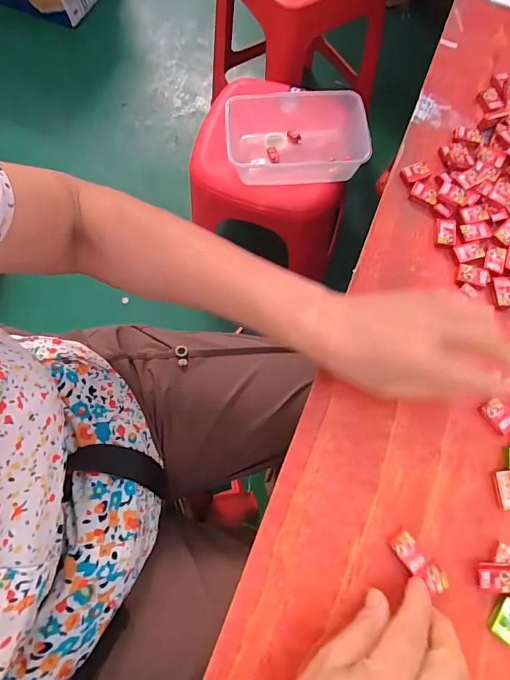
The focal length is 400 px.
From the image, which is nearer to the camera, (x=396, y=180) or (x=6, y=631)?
(x=6, y=631)

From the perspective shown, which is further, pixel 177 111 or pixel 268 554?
pixel 177 111

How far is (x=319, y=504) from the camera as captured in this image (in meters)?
0.303

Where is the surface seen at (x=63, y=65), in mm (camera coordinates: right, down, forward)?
(-600, -866, 1245)

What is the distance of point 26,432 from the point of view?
0.243m

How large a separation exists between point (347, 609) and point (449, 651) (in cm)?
7.0

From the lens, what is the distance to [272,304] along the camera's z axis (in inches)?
10.85

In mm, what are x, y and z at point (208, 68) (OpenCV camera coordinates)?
(-137, -802, 1149)

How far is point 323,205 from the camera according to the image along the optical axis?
29.02 inches

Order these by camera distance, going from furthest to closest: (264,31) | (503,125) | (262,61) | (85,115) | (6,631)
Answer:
(85,115) → (262,61) → (264,31) → (503,125) → (6,631)

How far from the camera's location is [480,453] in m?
0.309

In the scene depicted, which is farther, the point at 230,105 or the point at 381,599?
the point at 230,105

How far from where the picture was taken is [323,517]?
0.986ft

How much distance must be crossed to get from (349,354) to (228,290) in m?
0.096

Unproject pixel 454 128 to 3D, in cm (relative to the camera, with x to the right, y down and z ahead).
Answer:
(19.8, -20.9, 37.6)

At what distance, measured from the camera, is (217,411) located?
0.402 m

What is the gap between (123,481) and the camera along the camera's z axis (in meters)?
0.345

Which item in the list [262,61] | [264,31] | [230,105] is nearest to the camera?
[230,105]

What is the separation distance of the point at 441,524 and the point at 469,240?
0.773ft

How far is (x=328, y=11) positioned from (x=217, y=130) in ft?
1.135

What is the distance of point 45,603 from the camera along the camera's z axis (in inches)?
11.92

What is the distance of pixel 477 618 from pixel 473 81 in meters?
0.482

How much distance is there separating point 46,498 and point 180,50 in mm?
1332
